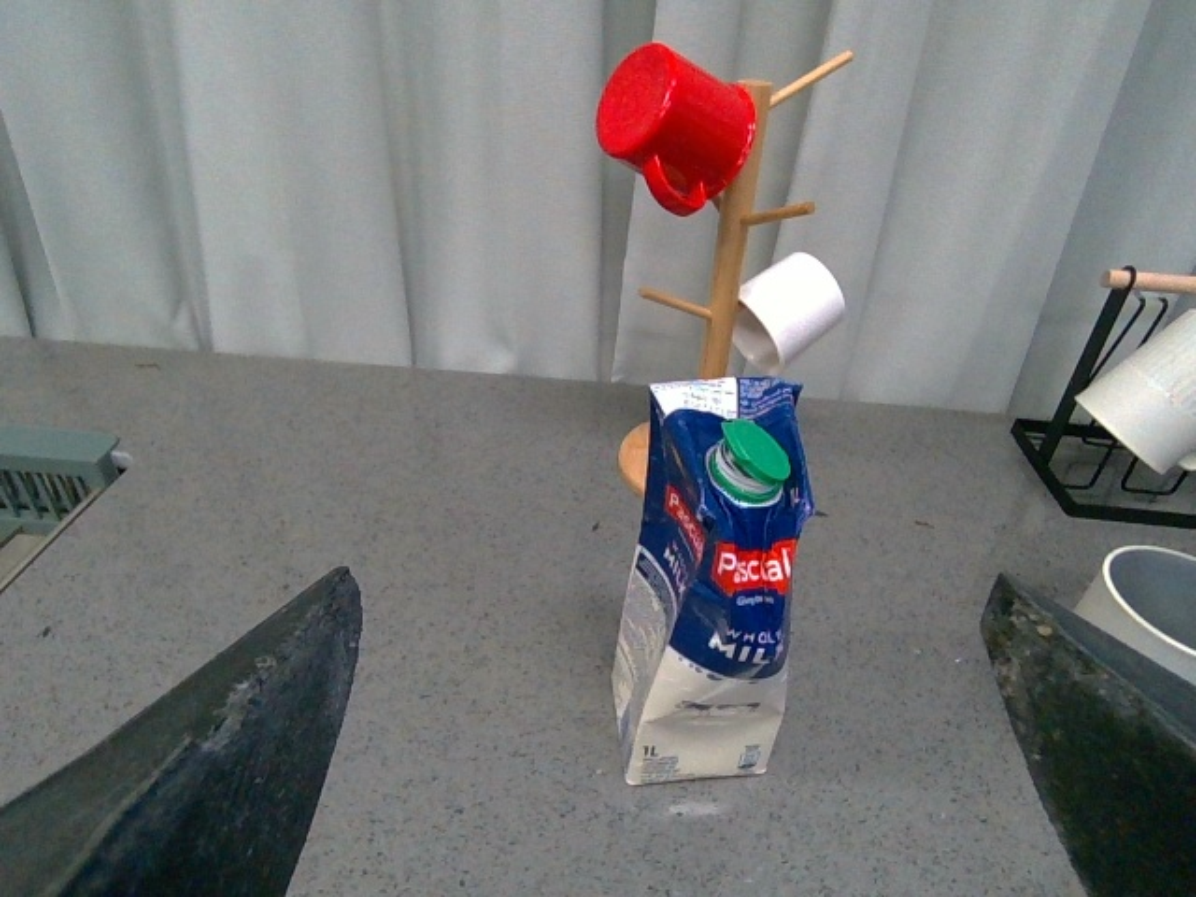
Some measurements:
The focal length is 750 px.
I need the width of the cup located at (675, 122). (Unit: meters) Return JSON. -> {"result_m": 0.093}
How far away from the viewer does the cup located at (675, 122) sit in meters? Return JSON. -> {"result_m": 0.412}
